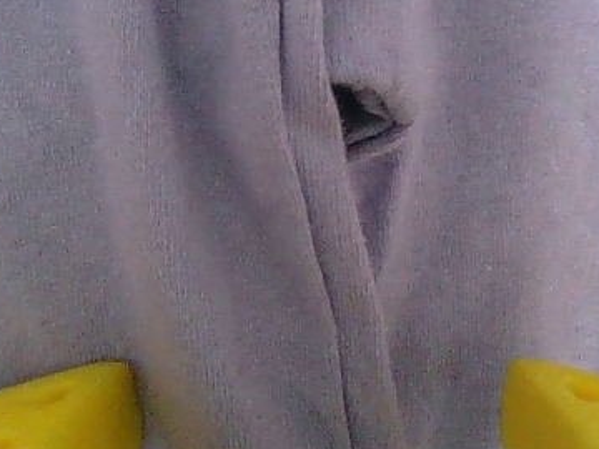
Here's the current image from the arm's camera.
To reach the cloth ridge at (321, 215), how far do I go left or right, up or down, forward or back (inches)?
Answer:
Right by 0.0in, up by 0.9in and forward by 0.5in.
